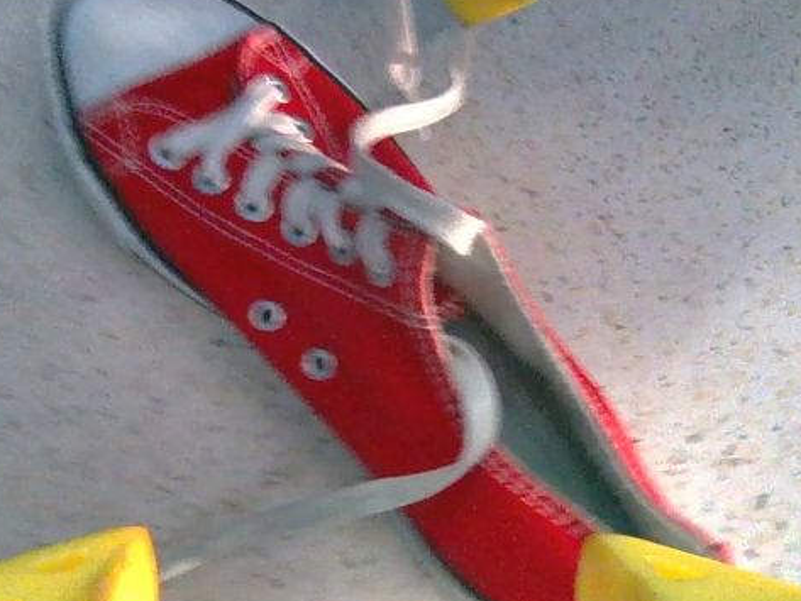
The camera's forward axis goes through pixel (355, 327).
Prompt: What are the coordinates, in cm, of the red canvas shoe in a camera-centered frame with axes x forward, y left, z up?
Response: 18.7, 3.7, 4.8

